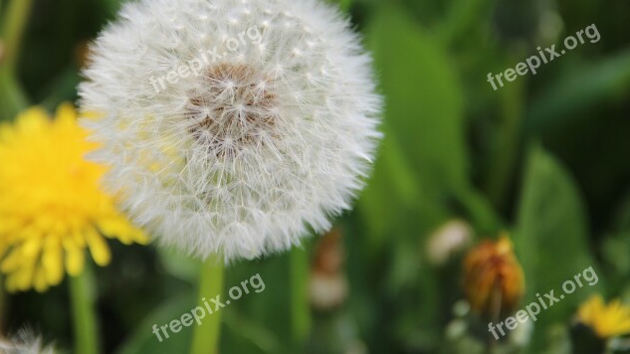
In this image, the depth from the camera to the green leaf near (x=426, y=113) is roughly 12.7in.
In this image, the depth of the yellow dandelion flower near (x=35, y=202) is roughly 9.9in.
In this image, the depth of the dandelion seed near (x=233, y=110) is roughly 8.9in.
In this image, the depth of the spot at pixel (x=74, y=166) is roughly 10.1in.
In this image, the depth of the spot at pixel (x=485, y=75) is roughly 13.7in.
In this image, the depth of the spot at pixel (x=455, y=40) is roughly 13.8in.
